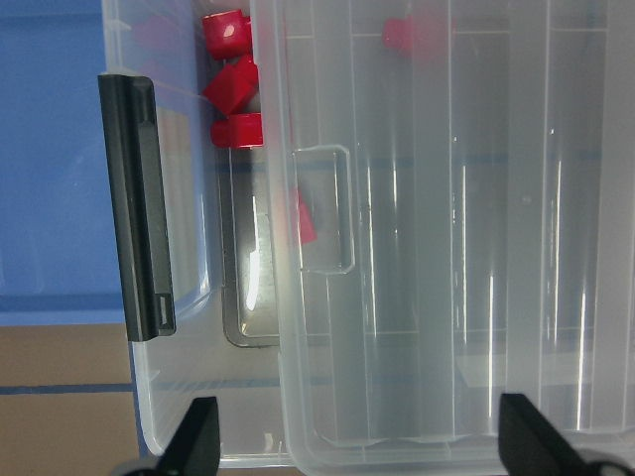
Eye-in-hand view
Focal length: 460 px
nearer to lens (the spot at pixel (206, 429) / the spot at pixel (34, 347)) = spot at pixel (206, 429)
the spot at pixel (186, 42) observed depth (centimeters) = 40.2
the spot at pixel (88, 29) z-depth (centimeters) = 45.5
